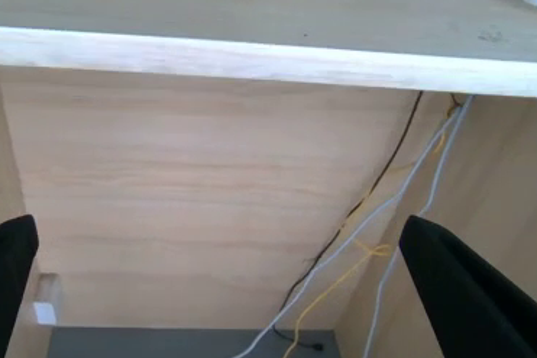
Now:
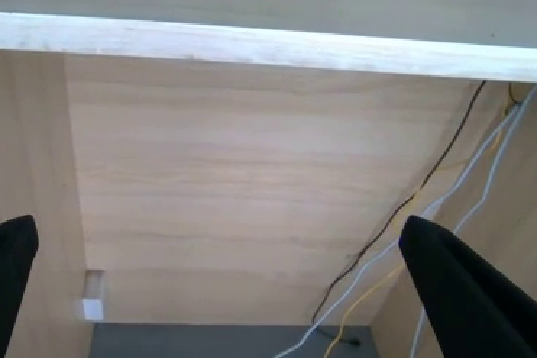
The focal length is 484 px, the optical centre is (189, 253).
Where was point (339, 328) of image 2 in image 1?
[294, 332]
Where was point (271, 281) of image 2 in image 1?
[228, 285]
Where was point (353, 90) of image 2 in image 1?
[294, 92]
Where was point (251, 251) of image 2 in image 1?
[204, 254]
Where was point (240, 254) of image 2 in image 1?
[194, 257]
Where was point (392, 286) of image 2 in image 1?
[354, 289]
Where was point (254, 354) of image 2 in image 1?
out of view
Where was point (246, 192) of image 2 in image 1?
[194, 195]
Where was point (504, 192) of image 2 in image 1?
[450, 196]
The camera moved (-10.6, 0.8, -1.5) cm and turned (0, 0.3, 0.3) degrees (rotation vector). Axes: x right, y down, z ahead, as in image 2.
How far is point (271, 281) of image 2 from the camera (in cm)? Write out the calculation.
Same point in image 1: (228, 285)
Lens distortion: small
With the camera's turn undone = (228, 285) rotated by (0, -0.3, -0.3) degrees = (226, 285)
Disparity in x = 226 - 271 = -45 px
Pixels from centre = 226 - 189 = 37 px
Depth = (focal length * move right - pixels from centre * move ahead) / disparity = (484 * (-10.6) - 37 * (-1.5)) / (-45) = (-5130.4 - (-55.5)) / (-45) = -5074.9 / (-45) = 112.8 cm
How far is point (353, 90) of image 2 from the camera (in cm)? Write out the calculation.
Same point in image 1: (294, 92)
Lens distortion: small
With the camera's turn undone = (294, 92) rotated by (0, -0.3, -0.3) degrees = (291, 92)
Disparity in x = 291 - 353 = -62 px
Pixels from centre = 291 - 189 = 102 px
Depth = (focal length * move right - pixels from centre * move ahead) / disparity = (484 * (-10.6) - 102 * (-1.5)) / (-62) = (-5130.4 - (-153)) / (-62) = -4977.4 / (-62) = 80.3 cm
